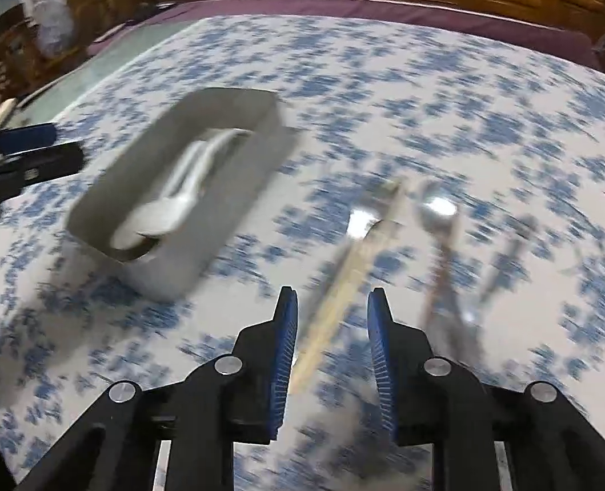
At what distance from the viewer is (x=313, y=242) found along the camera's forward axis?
265 millimetres

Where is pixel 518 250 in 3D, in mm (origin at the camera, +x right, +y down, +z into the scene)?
(160, 7, 228)

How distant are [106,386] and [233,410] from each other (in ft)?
0.683

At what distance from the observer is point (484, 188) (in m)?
0.269

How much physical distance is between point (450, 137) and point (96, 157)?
429mm

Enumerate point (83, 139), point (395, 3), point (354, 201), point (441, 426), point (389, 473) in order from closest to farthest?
1. point (441, 426)
2. point (389, 473)
3. point (354, 201)
4. point (83, 139)
5. point (395, 3)

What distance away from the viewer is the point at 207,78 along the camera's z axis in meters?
0.480

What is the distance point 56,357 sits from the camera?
9.14 inches

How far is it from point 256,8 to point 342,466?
1.372 meters

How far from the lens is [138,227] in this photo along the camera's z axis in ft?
0.891

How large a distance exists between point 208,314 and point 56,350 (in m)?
0.149

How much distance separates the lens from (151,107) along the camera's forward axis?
1.487 feet

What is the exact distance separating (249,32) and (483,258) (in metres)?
0.602

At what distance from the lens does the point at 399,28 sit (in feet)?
1.684

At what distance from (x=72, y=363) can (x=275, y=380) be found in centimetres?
24.2

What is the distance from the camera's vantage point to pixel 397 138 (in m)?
0.325

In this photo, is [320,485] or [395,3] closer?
[320,485]

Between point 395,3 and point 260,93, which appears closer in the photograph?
point 260,93

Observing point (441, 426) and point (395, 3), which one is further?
point (395, 3)

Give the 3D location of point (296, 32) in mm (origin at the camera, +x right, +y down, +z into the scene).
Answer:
(-18, -382, 552)

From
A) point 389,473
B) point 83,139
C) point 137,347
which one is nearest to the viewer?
point 389,473

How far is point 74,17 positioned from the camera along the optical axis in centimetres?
127.7

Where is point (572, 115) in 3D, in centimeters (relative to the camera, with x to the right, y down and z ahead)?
(32.8, -15.3, 31.5)
